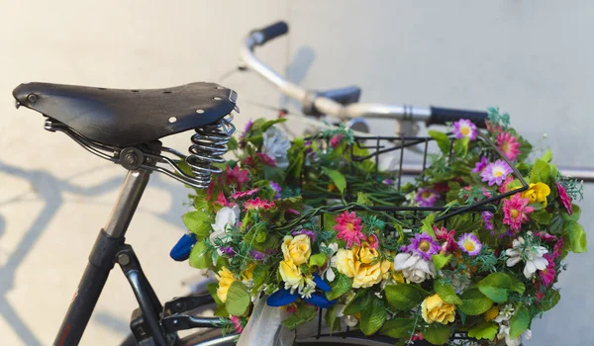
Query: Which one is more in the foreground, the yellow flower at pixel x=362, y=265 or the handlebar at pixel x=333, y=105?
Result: yellow flower
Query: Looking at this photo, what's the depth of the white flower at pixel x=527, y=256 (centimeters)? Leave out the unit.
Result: 101.5
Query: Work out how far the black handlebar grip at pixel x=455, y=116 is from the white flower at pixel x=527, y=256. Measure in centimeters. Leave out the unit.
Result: 51.2
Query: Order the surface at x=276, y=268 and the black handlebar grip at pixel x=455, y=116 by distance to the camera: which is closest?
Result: surface at x=276, y=268
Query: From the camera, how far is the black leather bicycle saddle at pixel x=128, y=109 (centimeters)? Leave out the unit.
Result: 101.0
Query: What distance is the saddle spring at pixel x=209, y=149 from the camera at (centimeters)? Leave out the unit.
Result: 102.8
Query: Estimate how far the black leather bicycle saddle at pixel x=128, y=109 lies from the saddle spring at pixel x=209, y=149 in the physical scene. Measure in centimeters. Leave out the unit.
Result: 11.0
